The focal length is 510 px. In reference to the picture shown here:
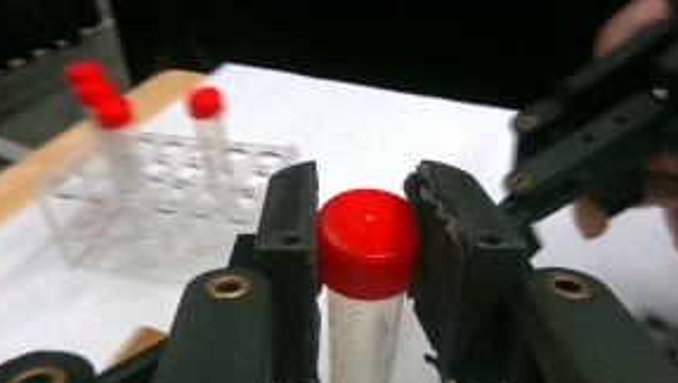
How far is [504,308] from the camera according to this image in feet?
0.237

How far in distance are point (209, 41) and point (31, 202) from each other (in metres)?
1.072

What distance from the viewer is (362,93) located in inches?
22.15

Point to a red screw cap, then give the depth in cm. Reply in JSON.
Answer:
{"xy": [367, 244], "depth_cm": 8.5}

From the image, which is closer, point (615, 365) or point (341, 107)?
point (615, 365)

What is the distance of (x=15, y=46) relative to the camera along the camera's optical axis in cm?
205.9

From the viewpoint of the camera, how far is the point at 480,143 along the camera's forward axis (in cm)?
48.2

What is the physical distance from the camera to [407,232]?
0.289ft

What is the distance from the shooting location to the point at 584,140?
16.4 cm

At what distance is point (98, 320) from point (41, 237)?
10.8 centimetres

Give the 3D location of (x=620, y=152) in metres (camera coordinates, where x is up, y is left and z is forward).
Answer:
(0.012, -0.087, 0.162)

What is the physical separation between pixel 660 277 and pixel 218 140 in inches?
11.84

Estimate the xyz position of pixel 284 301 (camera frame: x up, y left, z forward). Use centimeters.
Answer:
(-1.6, 0.8, 7.5)

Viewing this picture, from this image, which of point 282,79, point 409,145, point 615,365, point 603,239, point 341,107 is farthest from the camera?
point 282,79

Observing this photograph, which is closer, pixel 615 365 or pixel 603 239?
pixel 615 365

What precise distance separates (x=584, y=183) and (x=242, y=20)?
1208 mm

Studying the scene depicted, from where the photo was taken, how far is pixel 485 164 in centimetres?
45.4

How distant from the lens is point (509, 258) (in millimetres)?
71
